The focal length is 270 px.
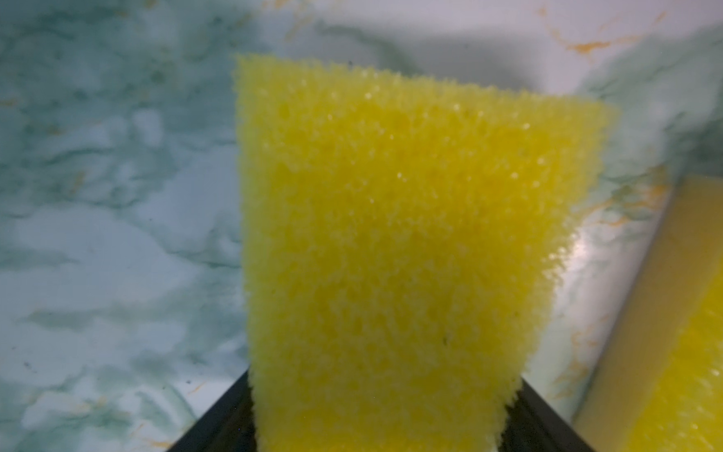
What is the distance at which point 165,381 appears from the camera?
10.7 centimetres

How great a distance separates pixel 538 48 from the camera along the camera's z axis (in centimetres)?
6.1

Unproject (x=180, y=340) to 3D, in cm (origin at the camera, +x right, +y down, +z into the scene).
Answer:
(-6.1, 3.6, 9.9)

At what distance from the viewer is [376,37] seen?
6.2 centimetres

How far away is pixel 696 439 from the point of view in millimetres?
73

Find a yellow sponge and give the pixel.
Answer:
(393, 239)

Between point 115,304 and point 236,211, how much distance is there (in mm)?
54

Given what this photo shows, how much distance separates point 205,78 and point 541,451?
0.115 metres

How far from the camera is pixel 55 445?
0.122 metres

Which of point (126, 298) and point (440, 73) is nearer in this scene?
point (440, 73)

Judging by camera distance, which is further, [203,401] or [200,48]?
[203,401]

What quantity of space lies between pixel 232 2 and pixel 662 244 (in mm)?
127

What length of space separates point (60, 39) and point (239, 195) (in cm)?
5.1

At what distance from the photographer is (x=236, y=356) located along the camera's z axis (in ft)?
0.330

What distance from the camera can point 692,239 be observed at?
0.066 m

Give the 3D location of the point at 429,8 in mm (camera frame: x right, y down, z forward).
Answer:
(15, -46, 60)

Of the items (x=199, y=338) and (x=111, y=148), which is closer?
(x=111, y=148)

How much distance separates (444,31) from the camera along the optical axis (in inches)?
2.40
